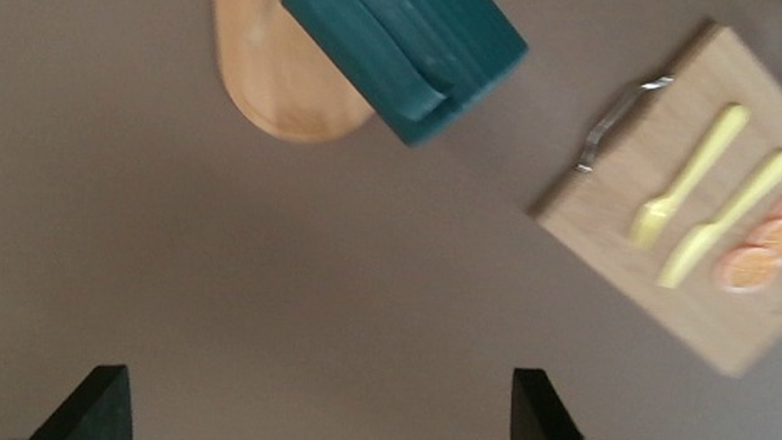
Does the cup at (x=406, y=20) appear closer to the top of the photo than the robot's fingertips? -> yes
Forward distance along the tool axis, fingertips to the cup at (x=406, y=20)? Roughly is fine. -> ~12 cm
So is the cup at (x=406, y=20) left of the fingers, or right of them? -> right
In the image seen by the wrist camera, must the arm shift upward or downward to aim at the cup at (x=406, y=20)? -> up
